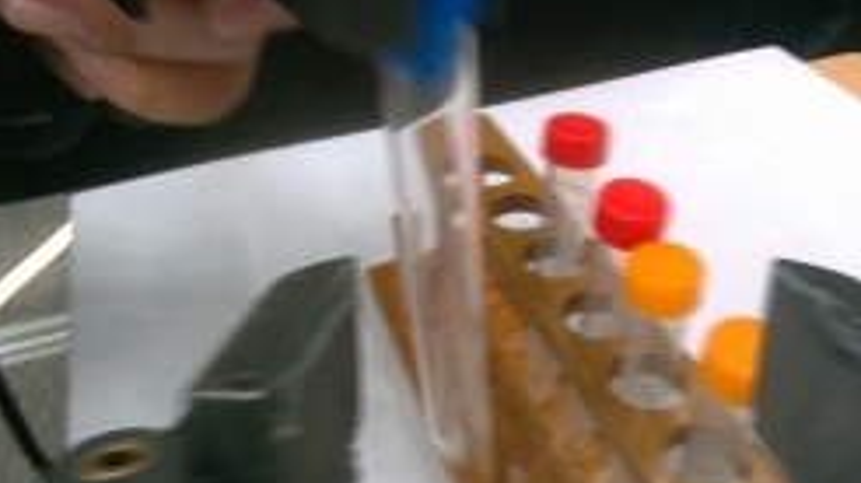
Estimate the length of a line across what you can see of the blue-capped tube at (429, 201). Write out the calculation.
Real size ≈ 1.4 cm
Endpoints: (398, 203), (481, 200)
Size in the image = sqrt((481 - 398)^2 + (203 - 200)^2) = 83 px
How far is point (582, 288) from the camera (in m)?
0.251
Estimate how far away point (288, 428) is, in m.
0.069
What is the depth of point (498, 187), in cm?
30.0
